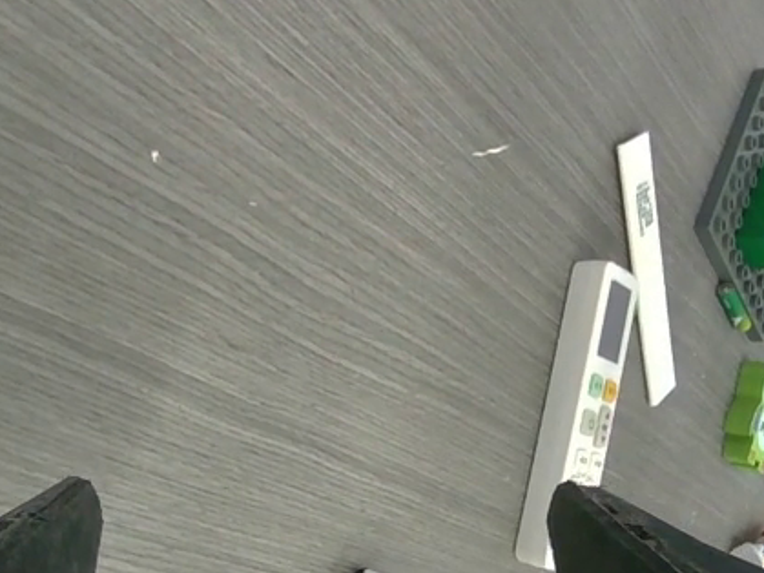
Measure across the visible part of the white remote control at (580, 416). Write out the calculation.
Physical size ≈ 3.5 cm
Endpoints: (544, 409), (611, 422)
Apparent size = sqrt((611 - 544)^2 + (422 - 409)^2) = 68 px
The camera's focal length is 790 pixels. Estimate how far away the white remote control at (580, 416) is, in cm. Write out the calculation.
Distance from the camera = focal length * physical size / apparent size = 790 * 3.5 / 68 = 40.7 cm
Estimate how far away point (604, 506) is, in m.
0.124
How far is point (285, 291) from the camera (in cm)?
26.7
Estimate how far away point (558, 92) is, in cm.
36.1
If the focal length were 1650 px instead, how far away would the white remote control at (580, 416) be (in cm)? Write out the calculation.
Distance from the camera = focal length * physical size / apparent size = 1650 * 3.5 / 68 = 84.9 cm
